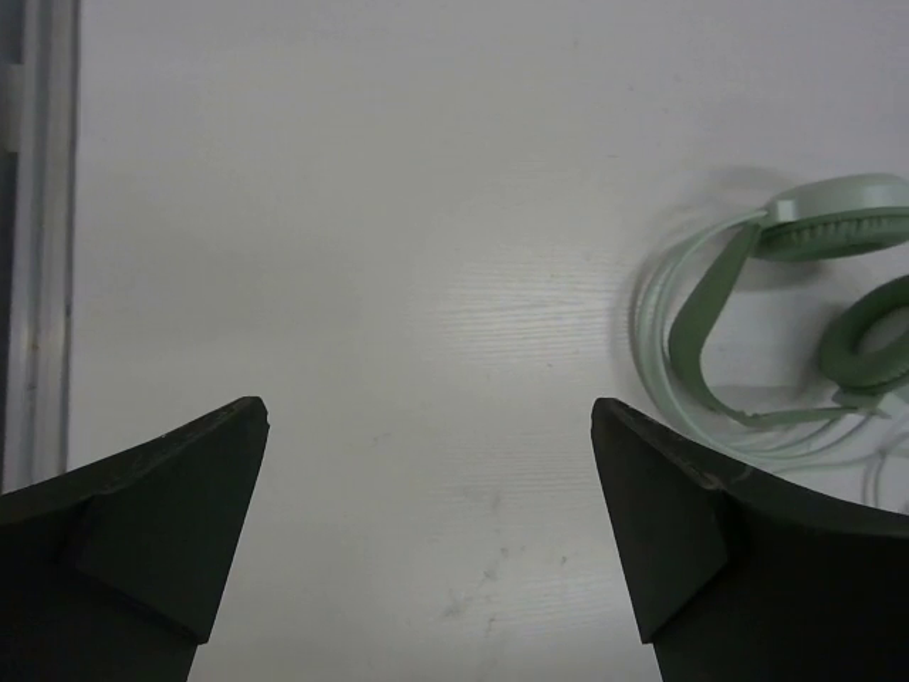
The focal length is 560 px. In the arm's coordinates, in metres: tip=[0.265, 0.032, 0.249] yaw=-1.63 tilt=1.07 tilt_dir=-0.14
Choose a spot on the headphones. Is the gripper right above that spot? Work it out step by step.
Headphones: at (857, 213)
Going straight down, the gripper lands at: (401, 434)
Error right in the image: about 0.300 m
Error up in the image: about 0.141 m
Image right, in the arm's axes = (cos(yaw), sin(yaw)) = (cos(-1.63), sin(-1.63)) = (-0.059, -0.998)
Image up, in the arm's axes = (-sin(yaw), cos(yaw)) = (0.998, -0.059)
Move = error right * image right + error up * image up = 0.300 * (-0.059, -0.998) + 0.141 * (0.998, -0.059) = (0.123, -0.308) m
Target = tip + move = (0.265, 0.032) + (0.123, -0.308) = (0.388, -0.276) m
Length of the move = sqrt(0.123^2 + (-0.308)^2) = 0.332 m
Lined up (within 0.02 m)? 0.332 >= 0.02, so no
